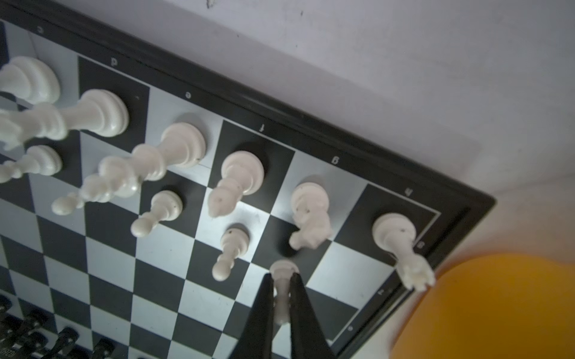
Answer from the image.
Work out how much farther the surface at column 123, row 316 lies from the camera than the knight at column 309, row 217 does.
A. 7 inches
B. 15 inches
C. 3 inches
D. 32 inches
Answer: C
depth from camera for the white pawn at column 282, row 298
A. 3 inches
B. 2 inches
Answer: A
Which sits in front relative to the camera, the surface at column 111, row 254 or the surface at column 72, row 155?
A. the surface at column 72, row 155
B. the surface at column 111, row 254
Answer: A
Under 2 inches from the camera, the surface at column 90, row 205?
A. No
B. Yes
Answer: A
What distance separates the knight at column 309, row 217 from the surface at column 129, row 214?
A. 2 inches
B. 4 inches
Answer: B
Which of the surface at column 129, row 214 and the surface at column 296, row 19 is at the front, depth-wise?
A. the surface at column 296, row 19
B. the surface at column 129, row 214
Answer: A
